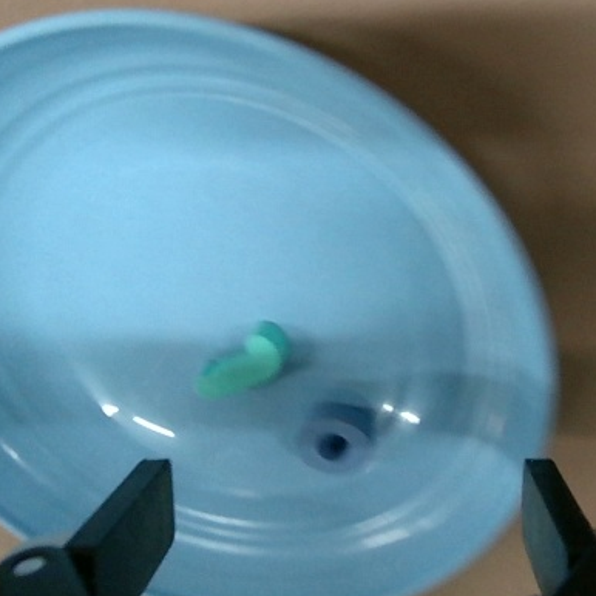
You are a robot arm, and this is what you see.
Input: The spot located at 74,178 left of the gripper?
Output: Yes.
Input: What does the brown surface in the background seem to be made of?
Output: It is too blurry to be sure, but it is a plain brown surface that could be wood or cardboard.
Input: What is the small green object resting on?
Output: It is resting on the blue plate.
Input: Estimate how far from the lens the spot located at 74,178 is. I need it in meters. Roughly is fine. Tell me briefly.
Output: Estimated at 0.17 metres.
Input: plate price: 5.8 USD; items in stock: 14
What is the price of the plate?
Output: 5.8 USD
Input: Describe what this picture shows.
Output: A robot gripper is positioned over a shiny blue plate holding a small bent green object and a small blue cylinder with a hole in its end, on a brown surface.
